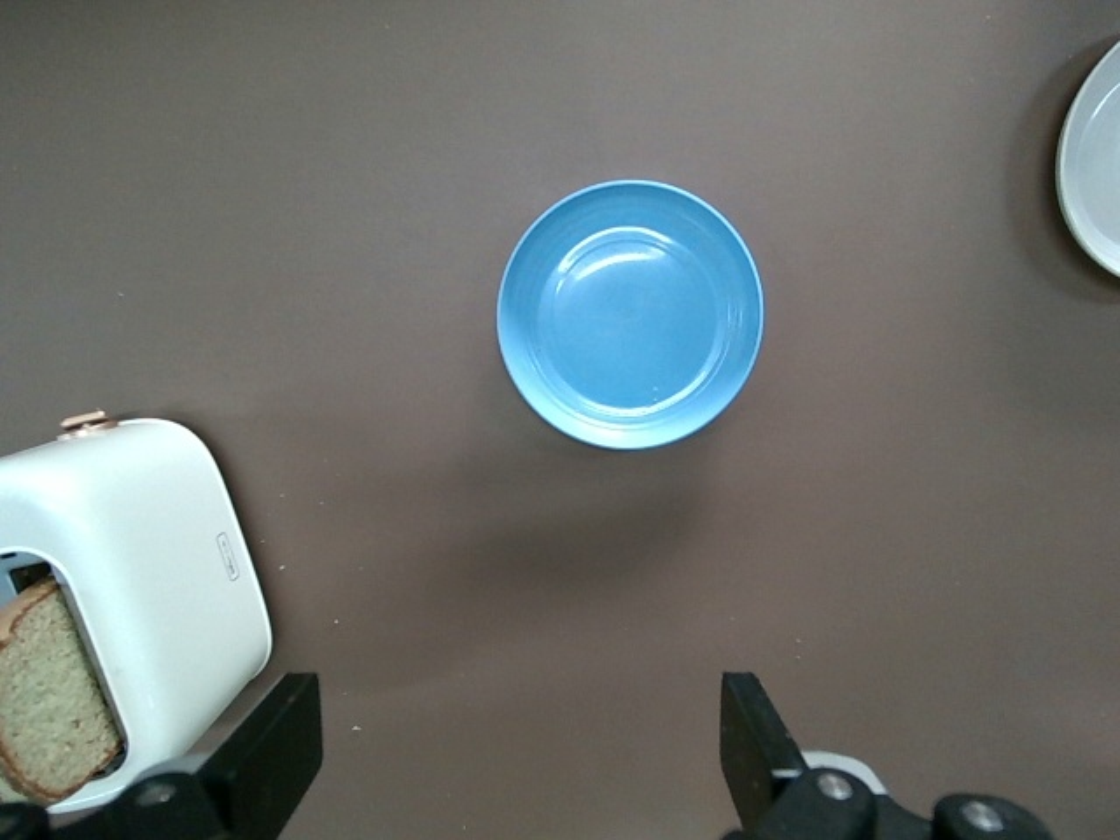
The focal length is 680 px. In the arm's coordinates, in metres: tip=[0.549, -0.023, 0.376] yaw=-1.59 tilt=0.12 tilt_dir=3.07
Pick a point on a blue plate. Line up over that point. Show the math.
Blue plate: at (630, 314)
Where the gripper would land: (555, 409)
Offset right in the image ≈ 0.060 m
Offset up in the image ≈ 0.070 m
Image right, in the arm's axes = (cos(yaw), sin(yaw)) = (cos(-1.59), sin(-1.59)) = (-0.019, -1.000)
Image up, in the arm's axes = (-sin(yaw), cos(yaw)) = (1.000, -0.019)
Move = offset right × image right + offset up × image up = 0.060 × (-0.019, -1.000) + 0.070 × (1.000, -0.019) = (0.069, -0.061) m
Target = tip + move = (0.549, -0.023) + (0.069, -0.061) = (0.618, -0.084) m
Length of the move = √(0.069² + (-0.061)²) = 0.092 m
Already lined up (within 0.02 m)? 0.092 ≥ 0.02, so no
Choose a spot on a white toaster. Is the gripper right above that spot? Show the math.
White toaster: at (149, 580)
Where the gripper would land: (555, 409)
Offset right in the image ≈ -0.258 m
Offset up in the image ≈ -0.083 m
Image right, in the arm's axes = (cos(yaw), sin(yaw)) = (cos(-1.59), sin(-1.59)) = (-0.019, -1.000)
Image up, in the arm's axes = (-sin(yaw), cos(yaw)) = (1.000, -0.019)
Move = offset right × image right + offset up × image up = -0.258 × (-0.019, -1.000) + (-0.083) × (1.000, -0.019) = (-0.078, 0.260) m
Target = tip + move = (0.549, -0.023) + (-0.078, 0.260) = (0.471, 0.237) m
Length of the move = √((-0.078)² + 0.260²) = 0.271 m
Lined up (within 0.02 m)? 0.271 ≥ 0.02, so no
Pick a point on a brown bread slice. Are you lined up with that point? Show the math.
Brown bread slice: at (51, 690)
Where the gripper would land: (555, 409)
Offset right in the image ≈ -0.282 m
Offset up in the image ≈ -0.120 m
Image right, in the arm's axes = (cos(yaw), sin(yaw)) = (cos(-1.59), sin(-1.59)) = (-0.019, -1.000)
Image up, in the arm's axes = (-sin(yaw), cos(yaw)) = (1.000, -0.019)
Move = offset right × image right + offset up × image up = -0.282 × (-0.019, -1.000) + (-0.120) × (1.000, -0.019) = (-0.115, 0.284) m
Target = tip + move = (0.549, -0.023) + (-0.115, 0.284) = (0.434, 0.261) m
Length of the move = √((-0.115)² + 0.284²) = 0.306 m
Lined up (within 0.02 m)? 0.306 ≥ 0.02, so no
